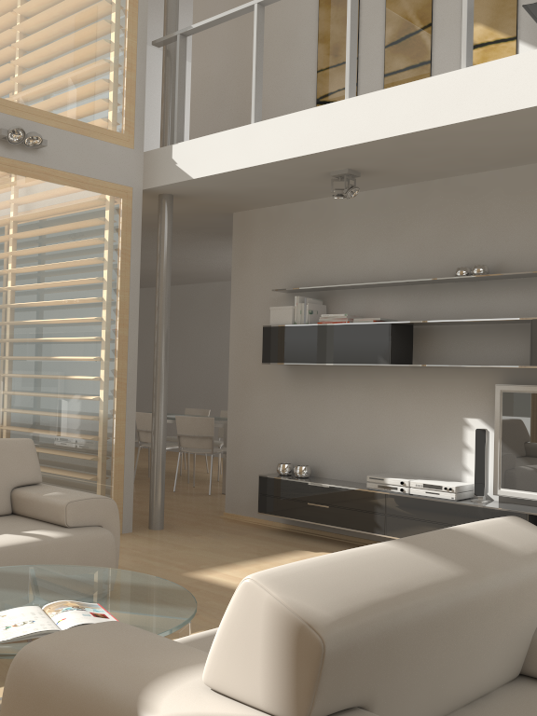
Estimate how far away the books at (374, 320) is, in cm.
608.2
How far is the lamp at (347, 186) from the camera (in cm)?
580.0
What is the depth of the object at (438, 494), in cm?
567.3
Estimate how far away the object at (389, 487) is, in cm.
591.9
